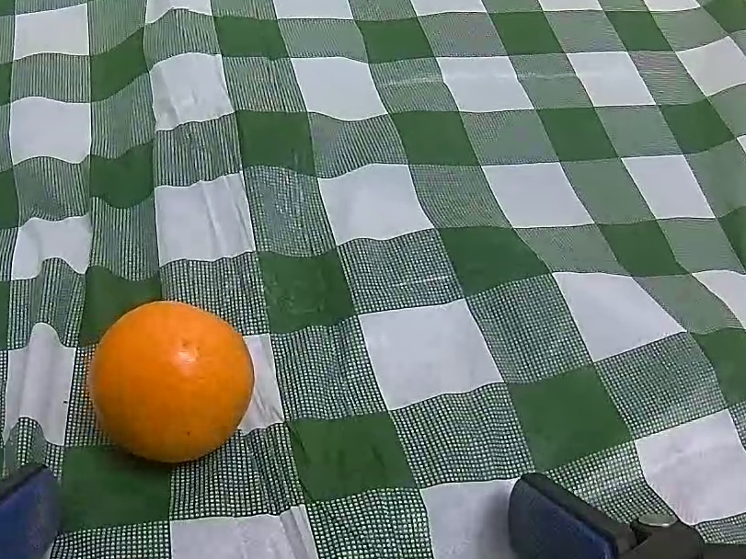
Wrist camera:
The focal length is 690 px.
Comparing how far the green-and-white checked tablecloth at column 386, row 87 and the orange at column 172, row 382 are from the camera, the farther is the green-and-white checked tablecloth.
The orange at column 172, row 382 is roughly 0.039 m across.
